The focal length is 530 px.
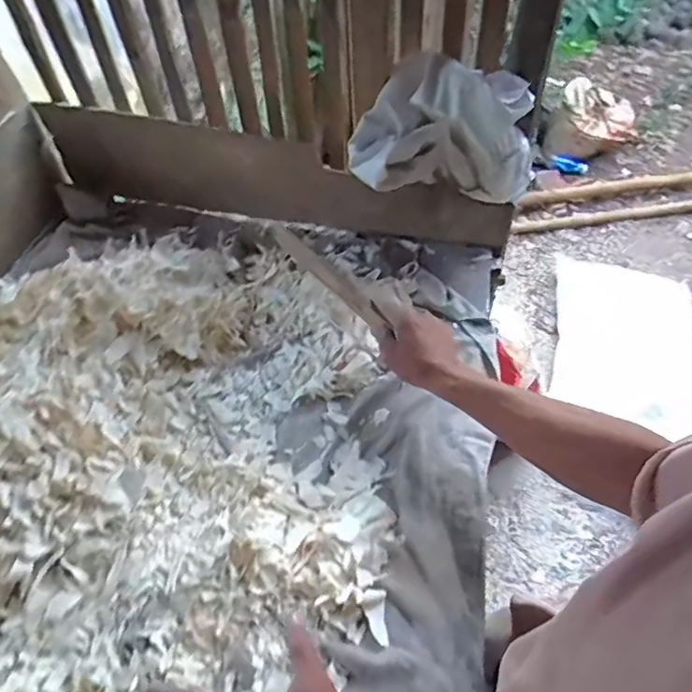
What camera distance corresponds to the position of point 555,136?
2063 millimetres

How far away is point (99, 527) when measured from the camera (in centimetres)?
55.3

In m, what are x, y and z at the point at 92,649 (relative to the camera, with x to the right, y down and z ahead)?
(-0.241, 0.288, 0.506)

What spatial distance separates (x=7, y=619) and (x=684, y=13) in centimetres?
284.4

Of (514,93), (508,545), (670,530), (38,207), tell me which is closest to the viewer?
(670,530)

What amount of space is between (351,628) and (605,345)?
153.4cm

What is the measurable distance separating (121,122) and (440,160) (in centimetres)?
53.2

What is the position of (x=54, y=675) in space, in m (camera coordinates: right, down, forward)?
(-0.268, 0.304, 0.492)

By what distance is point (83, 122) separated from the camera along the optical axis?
2.929ft

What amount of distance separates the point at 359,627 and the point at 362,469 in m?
0.167

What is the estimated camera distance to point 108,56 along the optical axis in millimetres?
798

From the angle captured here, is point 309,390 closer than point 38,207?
Yes

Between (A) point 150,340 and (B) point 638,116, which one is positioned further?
(B) point 638,116

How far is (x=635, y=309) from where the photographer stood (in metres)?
1.710

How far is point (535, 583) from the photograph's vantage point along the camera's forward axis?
128.2 centimetres

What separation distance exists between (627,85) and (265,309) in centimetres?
207.3

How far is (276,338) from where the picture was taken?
0.754 metres

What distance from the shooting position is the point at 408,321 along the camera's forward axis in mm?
596

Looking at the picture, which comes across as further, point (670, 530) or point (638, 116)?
point (638, 116)

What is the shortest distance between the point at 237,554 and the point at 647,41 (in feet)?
8.482

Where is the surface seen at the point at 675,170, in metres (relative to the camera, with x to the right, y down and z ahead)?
(1.213, -0.645, 1.918)

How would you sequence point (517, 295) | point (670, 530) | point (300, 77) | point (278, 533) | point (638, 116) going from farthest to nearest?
1. point (638, 116)
2. point (517, 295)
3. point (300, 77)
4. point (278, 533)
5. point (670, 530)

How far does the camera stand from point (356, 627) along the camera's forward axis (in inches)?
20.11
